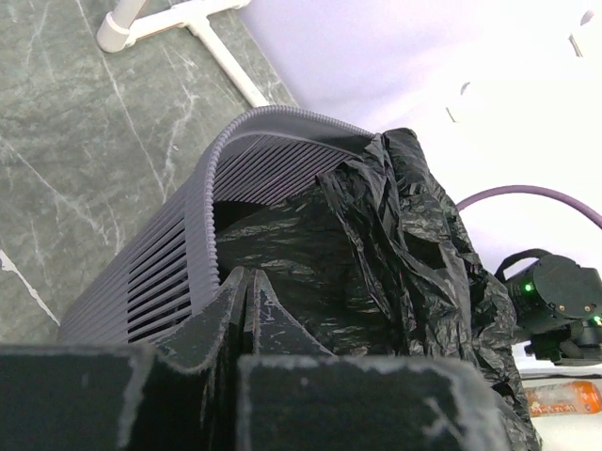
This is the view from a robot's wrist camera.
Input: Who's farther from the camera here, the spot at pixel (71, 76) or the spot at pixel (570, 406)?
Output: the spot at pixel (570, 406)
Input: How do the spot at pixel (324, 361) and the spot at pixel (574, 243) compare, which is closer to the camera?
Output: the spot at pixel (324, 361)
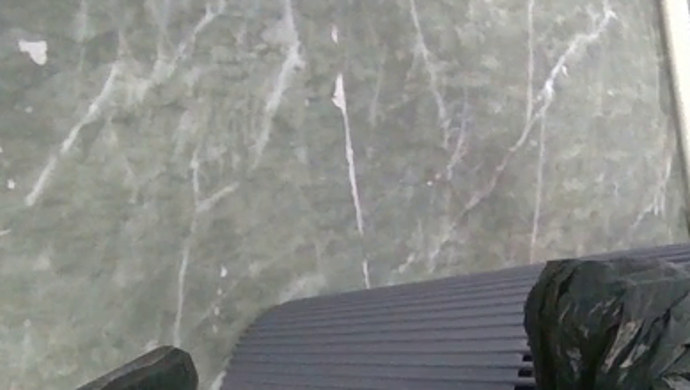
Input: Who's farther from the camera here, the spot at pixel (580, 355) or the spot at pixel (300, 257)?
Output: the spot at pixel (300, 257)
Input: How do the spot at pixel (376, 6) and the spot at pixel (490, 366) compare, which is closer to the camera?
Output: the spot at pixel (490, 366)
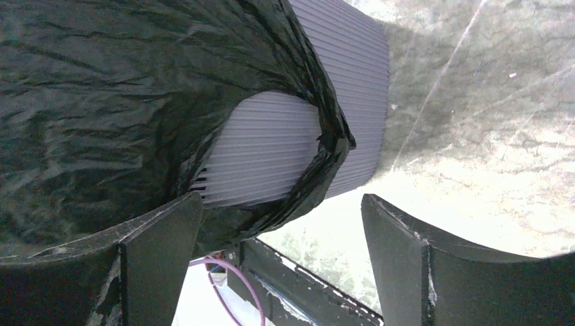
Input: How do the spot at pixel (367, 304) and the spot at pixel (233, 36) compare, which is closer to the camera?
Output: the spot at pixel (233, 36)
